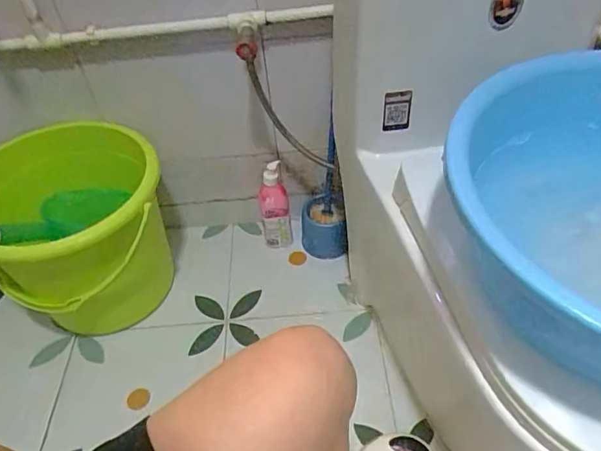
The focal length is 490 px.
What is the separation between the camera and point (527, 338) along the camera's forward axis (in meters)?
0.449

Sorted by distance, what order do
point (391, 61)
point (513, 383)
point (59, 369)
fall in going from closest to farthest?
point (513, 383), point (391, 61), point (59, 369)

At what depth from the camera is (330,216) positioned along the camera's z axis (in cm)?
106.6

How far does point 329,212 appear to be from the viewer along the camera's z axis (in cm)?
106.0

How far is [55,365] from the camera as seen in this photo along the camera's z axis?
98.0cm

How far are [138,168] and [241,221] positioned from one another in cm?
28.3

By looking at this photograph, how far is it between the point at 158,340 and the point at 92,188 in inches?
12.94

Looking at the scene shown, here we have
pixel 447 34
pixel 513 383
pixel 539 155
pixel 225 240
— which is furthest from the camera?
pixel 225 240

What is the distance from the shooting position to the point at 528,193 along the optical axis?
503 millimetres

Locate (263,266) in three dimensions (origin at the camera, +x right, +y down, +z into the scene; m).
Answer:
(-0.081, 0.092, 1.103)

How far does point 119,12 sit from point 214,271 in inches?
21.56

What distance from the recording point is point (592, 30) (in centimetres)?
64.4

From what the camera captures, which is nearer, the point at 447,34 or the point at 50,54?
the point at 447,34

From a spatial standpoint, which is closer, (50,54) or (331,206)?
(50,54)

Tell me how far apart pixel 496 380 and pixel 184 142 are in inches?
32.07

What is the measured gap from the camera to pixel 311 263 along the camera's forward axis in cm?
108.7

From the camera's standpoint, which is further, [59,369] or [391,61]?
[59,369]

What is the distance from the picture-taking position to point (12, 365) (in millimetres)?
973

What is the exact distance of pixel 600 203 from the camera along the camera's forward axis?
1.569ft

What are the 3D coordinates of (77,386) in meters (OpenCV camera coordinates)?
(-0.435, 0.315, 0.982)

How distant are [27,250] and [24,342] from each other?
1.019 feet

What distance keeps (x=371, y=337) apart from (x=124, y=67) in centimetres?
67.3

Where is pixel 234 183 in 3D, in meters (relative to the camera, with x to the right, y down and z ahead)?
(-0.146, -0.093, 1.105)
